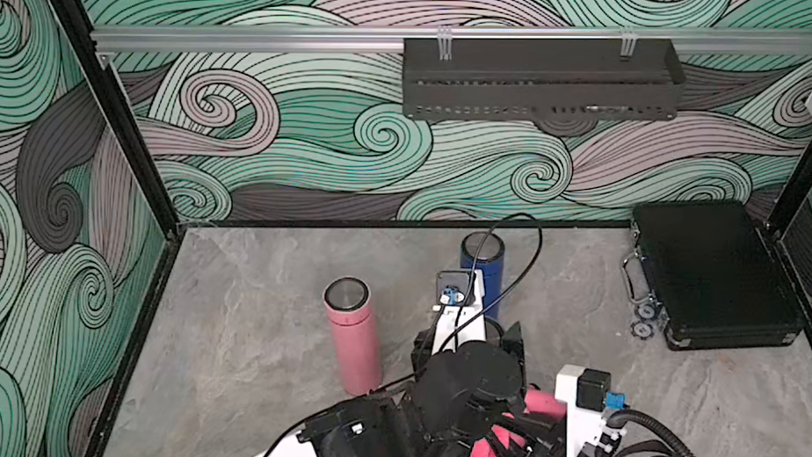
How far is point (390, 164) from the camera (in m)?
1.173
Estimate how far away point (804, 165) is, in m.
1.140
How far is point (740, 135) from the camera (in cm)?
113.9
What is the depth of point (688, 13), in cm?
96.0
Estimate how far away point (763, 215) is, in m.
1.273
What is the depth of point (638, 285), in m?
1.142
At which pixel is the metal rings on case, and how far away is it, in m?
(638, 281), 1.146 m
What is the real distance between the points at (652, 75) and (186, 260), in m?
0.868
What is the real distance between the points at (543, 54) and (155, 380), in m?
0.794
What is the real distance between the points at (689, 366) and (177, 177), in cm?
97.4
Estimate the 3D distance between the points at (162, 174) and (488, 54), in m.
0.645
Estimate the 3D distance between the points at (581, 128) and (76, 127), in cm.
81.8
